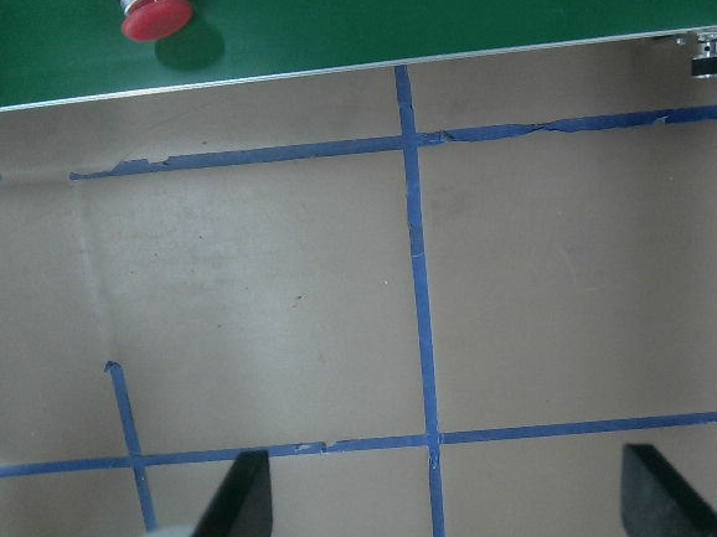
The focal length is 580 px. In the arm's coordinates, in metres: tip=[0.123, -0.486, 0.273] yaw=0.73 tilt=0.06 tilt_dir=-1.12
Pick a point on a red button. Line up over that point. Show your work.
Red button: pixel (161, 16)
Spot straight below the gripper: (422, 266)
Gap right in the image ≈ -0.140 m
Gap up in the image ≈ 0.161 m
Image right, in the arm's axes = (cos(yaw), sin(yaw)) = (cos(0.73), sin(0.73)) = (0.745, 0.667)
Image up, in the arm's axes = (-sin(yaw), cos(yaw)) = (-0.667, 0.745)
Move = gap right × image right + gap up × image up = -0.140 × (0.745, 0.667) + 0.161 × (-0.667, 0.745) = (-0.212, 0.027) m
Goal = tip + move = (0.123, -0.486) + (-0.212, 0.027) = (-0.089, -0.459) m
Length of the move = √((-0.212)² + 0.027²) = 0.214 m
Lined up to begin with (within 0.02 m)? 0.214 ≥ 0.02, so no
